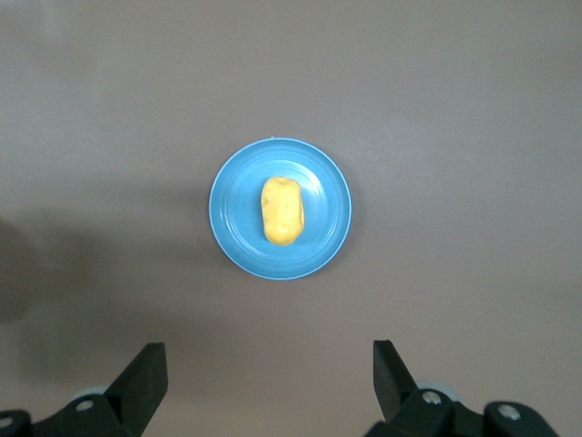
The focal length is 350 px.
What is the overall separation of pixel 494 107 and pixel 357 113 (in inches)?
7.29

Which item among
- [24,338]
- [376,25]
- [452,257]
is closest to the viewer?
[376,25]

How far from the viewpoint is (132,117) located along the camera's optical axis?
0.503m

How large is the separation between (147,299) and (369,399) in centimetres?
37.2

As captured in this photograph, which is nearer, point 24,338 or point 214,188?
point 214,188

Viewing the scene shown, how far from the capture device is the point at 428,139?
48.5 cm

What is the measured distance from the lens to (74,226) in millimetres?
527

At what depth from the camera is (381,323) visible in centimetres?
52.0

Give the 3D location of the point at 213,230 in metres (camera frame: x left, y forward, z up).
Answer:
(0.112, 0.493, -0.015)

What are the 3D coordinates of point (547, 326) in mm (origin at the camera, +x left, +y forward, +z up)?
(-371, 508, -155)

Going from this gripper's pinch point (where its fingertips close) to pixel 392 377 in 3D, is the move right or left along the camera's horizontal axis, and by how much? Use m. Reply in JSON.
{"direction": "right", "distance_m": 0.044}

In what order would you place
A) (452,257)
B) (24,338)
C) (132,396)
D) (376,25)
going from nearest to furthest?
(132,396), (376,25), (452,257), (24,338)

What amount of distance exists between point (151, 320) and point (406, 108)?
0.488m

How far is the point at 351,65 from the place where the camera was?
18.86 inches

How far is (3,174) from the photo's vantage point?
523 mm

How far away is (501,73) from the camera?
1.542ft

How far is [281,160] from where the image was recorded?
491 millimetres

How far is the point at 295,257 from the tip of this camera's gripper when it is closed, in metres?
0.342

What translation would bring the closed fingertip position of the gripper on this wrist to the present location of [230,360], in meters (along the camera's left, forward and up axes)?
(0.085, 0.375, -0.157)

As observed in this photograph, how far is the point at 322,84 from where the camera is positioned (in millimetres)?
484

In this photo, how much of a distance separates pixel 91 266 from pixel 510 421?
573 millimetres

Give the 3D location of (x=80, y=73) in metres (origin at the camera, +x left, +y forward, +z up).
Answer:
(0.305, 0.500, 0.210)

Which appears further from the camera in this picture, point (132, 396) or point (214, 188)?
point (214, 188)

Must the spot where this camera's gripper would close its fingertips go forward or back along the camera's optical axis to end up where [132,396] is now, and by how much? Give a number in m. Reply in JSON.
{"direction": "back", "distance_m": 0.046}

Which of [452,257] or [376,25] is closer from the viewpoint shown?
[376,25]

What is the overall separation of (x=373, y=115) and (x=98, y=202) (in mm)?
419

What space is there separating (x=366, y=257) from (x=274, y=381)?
9.44 inches
